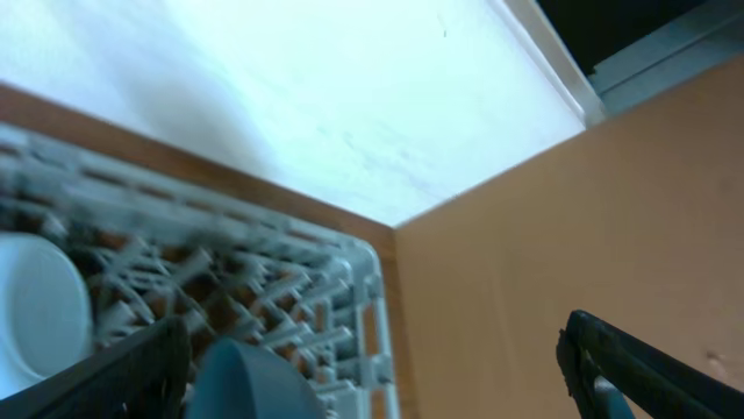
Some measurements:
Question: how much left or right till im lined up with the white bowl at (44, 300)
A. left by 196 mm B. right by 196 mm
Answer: A

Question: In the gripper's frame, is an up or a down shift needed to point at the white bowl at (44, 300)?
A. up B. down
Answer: B

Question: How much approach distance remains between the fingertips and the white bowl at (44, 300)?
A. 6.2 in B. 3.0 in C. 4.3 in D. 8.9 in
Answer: C

